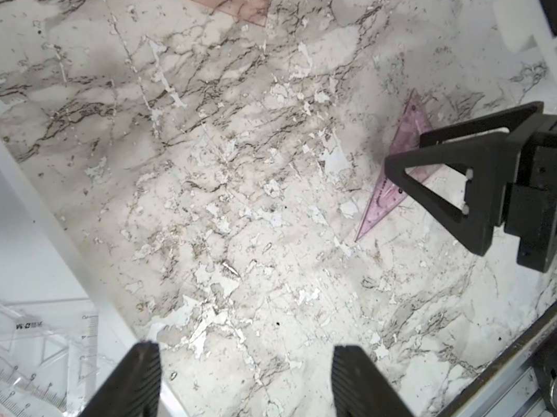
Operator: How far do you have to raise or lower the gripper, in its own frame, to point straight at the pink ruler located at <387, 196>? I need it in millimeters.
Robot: down 63 millimeters
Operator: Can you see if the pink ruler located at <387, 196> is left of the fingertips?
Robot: nope
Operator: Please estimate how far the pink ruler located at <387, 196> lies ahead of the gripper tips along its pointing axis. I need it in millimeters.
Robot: 179 millimeters
